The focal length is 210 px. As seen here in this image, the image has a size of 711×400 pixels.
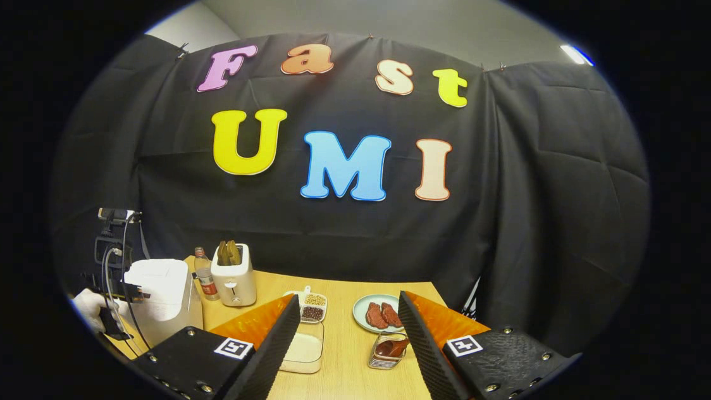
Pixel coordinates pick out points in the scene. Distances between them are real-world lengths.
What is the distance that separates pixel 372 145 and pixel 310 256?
0.57 m

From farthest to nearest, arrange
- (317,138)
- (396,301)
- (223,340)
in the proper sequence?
1. (317,138)
2. (396,301)
3. (223,340)

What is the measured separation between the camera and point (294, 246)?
0.79m

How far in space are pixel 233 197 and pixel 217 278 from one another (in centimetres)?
39.7

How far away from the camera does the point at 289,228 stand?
0.78 meters

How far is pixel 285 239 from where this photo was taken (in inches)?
30.68

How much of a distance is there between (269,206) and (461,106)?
103.9cm

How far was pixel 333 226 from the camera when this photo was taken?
0.80 meters

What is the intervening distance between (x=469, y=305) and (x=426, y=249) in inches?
19.00

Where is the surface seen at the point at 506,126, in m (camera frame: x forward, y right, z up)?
(0.754, 0.763, 0.435)

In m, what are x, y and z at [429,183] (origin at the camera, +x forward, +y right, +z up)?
(0.832, 0.313, 0.083)

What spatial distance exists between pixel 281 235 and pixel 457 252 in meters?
0.79

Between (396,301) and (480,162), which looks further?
(480,162)

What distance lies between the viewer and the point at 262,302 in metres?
0.54

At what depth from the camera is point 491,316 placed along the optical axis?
62.1 centimetres

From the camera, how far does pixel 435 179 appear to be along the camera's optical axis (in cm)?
83.3

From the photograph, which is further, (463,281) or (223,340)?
(463,281)

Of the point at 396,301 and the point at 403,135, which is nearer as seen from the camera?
the point at 396,301

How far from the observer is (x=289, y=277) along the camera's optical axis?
71.9 cm

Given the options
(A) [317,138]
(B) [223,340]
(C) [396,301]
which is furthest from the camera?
(A) [317,138]

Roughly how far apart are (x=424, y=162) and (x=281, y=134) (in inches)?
23.47

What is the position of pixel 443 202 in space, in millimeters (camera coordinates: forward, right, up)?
(852, 388, -10)

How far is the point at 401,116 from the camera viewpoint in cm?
79.3
